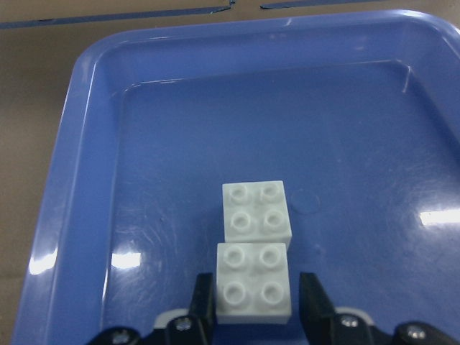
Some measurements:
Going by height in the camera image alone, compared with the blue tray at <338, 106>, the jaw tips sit lower.
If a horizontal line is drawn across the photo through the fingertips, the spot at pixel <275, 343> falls below it.
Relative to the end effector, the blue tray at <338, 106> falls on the right.
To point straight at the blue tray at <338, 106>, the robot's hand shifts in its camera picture up.
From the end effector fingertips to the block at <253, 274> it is 0.8 inches.
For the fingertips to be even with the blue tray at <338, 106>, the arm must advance 3.4 inches.
